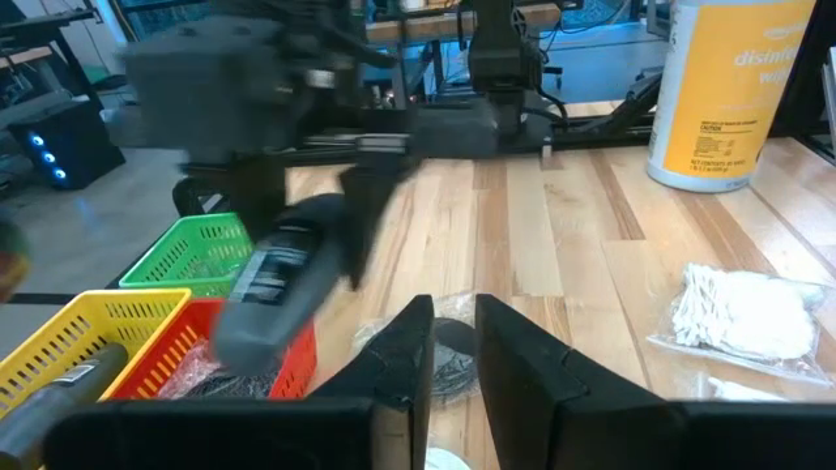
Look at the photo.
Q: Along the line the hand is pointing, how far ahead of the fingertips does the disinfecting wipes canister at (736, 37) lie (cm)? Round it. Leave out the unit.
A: 31
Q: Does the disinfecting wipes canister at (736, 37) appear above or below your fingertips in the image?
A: above
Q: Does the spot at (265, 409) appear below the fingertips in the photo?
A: yes
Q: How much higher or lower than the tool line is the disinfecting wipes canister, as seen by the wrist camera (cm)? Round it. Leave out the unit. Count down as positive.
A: -10
